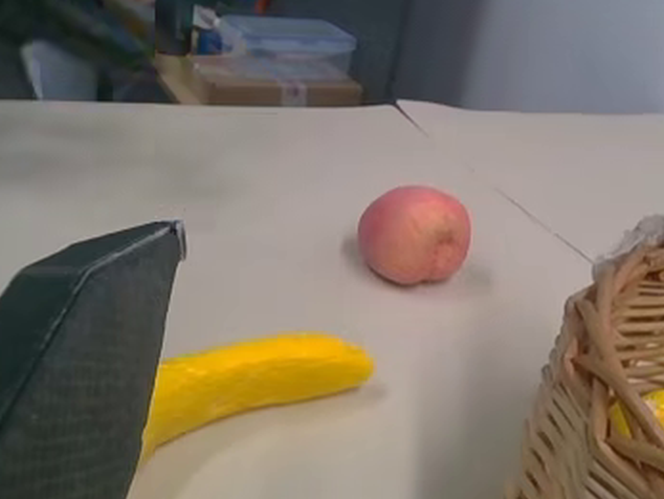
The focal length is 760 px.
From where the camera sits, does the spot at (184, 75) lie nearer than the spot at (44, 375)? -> No.
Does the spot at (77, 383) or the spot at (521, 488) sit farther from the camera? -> The farther one is the spot at (521, 488).
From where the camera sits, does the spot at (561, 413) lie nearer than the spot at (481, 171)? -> Yes.
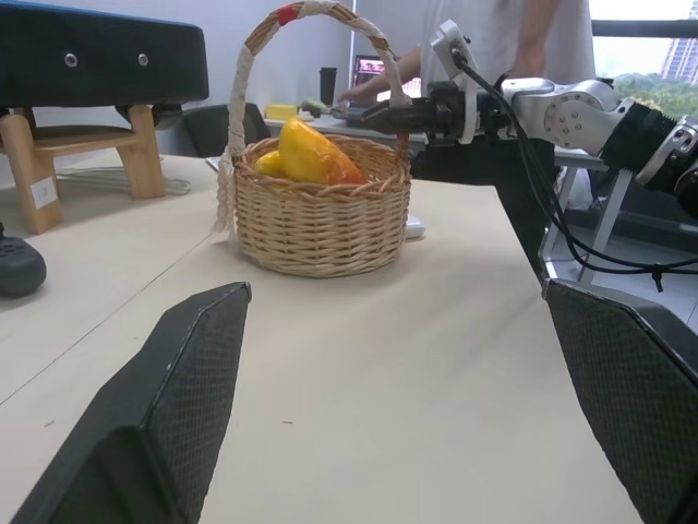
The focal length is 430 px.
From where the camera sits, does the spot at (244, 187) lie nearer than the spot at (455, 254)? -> Yes.
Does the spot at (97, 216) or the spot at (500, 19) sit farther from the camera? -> The farther one is the spot at (500, 19).
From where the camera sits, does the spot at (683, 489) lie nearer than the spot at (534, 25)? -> Yes.
